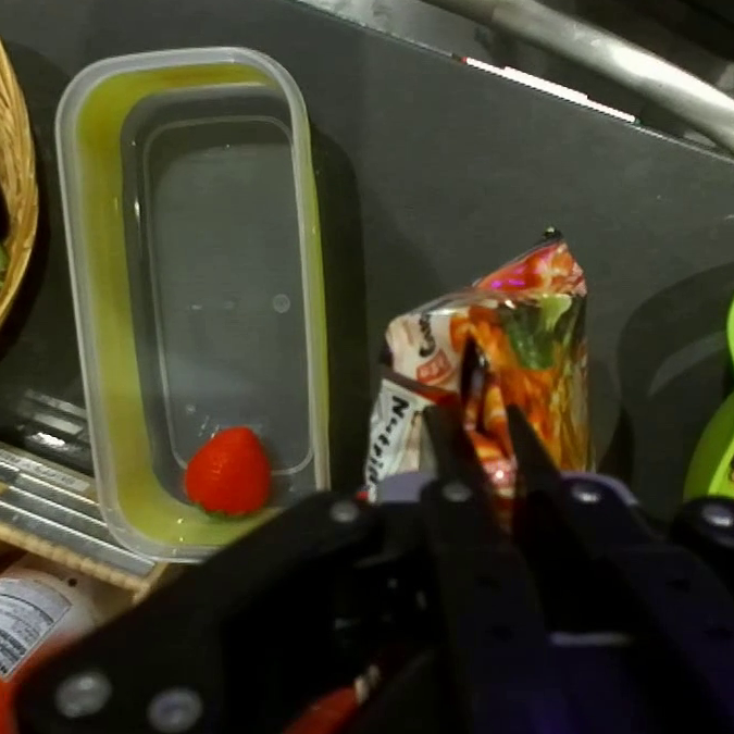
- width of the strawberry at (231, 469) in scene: 1.7 inches
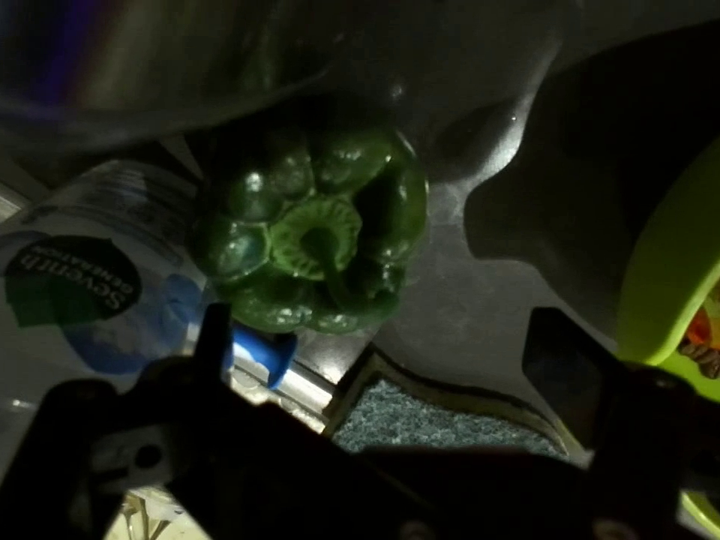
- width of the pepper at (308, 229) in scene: 2.8 inches
